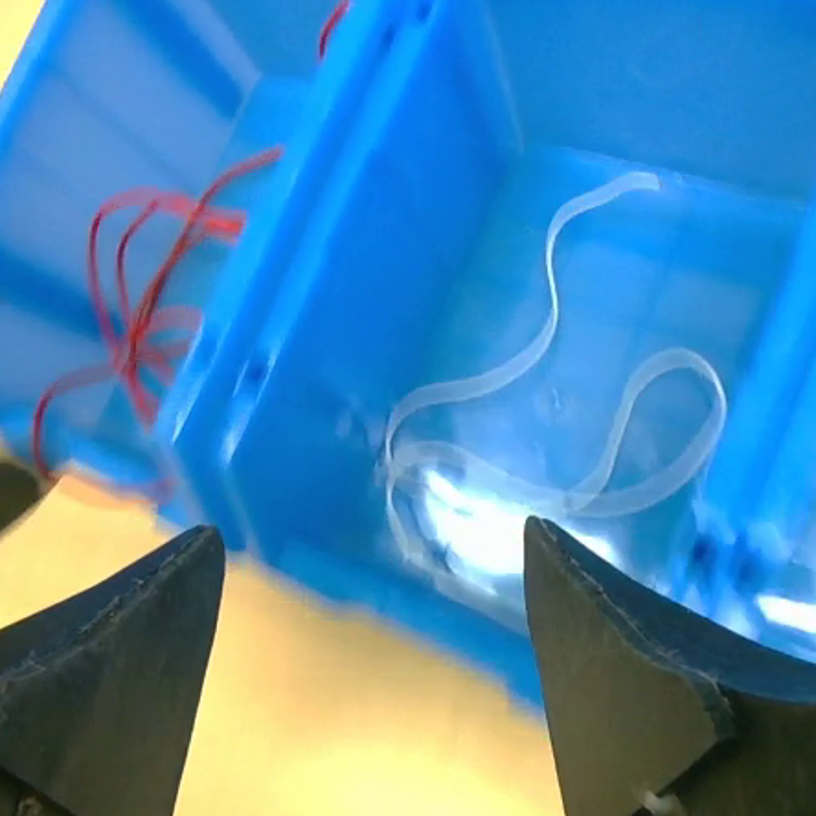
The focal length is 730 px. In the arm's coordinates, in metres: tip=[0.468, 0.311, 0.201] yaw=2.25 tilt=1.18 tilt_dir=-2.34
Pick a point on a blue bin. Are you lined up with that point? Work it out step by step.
Blue bin: pixel (770, 129)
Where the gripper would land if lowered vertically: (503, 598)
Gap right in the picture ≈ 0.114 m
Gap up in the picture ≈ 0.156 m
Picture right, in the arm's axes = (cos(yaw), sin(yaw)) = (cos(2.25), sin(2.25)) = (-0.628, 0.778)
Picture up, in the arm's axes = (-sin(yaw), cos(yaw)) = (-0.778, -0.628)
Move = gap right × picture right + gap up × picture up = 0.114 × (-0.628, 0.778) + 0.156 × (-0.778, -0.628) = (-0.193, -0.009) m
Target = tip + move = (0.468, 0.311) + (-0.193, -0.009) = (0.275, 0.302) m
Length of the move = √((-0.193)² + (-0.009)²) = 0.193 m
Lined up (within 0.02 m)? 0.193 ≥ 0.02, so no
